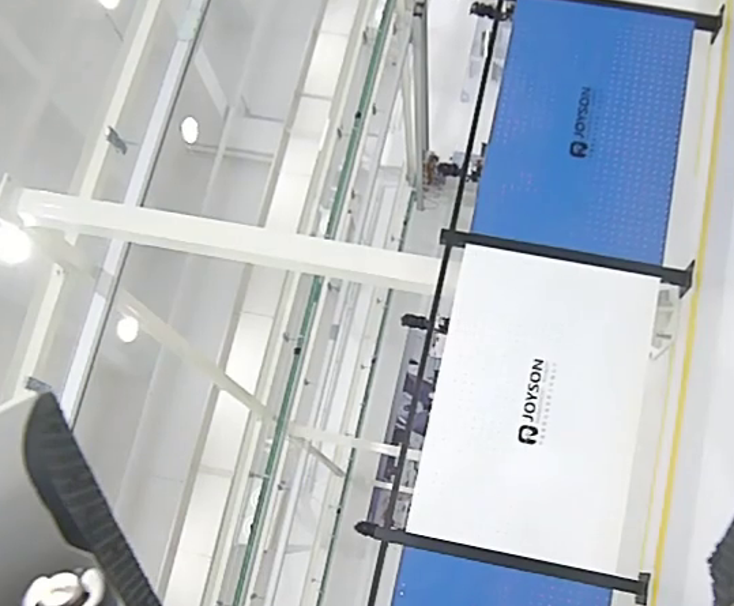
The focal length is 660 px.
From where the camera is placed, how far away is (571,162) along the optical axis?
3268 mm

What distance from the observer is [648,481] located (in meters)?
2.61

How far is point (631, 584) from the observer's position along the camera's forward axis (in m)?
2.42

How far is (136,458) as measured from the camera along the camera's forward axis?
17.331 ft

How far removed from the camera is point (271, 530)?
564.8 centimetres

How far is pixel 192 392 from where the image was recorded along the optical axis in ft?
18.30

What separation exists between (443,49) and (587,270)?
15.410 ft

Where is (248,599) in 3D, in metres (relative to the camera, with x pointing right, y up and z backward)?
(-1.047, -2.554, -5.368)

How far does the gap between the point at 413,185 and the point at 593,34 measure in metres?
3.22

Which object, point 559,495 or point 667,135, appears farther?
point 667,135

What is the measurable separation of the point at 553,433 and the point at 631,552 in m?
0.59

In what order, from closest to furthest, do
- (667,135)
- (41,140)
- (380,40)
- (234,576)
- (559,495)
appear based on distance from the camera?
(559,495)
(667,135)
(41,140)
(234,576)
(380,40)

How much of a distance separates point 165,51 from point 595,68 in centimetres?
315.4

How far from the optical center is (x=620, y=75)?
341.0cm

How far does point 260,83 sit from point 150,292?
7.578 feet

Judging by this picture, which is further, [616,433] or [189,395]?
[189,395]

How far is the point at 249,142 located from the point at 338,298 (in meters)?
1.56

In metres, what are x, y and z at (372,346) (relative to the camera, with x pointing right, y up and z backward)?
(0.052, -0.401, -6.036)

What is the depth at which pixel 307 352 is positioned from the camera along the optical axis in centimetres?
600.7

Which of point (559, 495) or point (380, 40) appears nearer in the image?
point (559, 495)

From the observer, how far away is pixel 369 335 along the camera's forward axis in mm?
6086

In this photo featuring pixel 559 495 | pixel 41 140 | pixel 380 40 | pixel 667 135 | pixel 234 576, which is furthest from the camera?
pixel 380 40

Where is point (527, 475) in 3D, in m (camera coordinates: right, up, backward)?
(0.687, -0.729, -2.681)
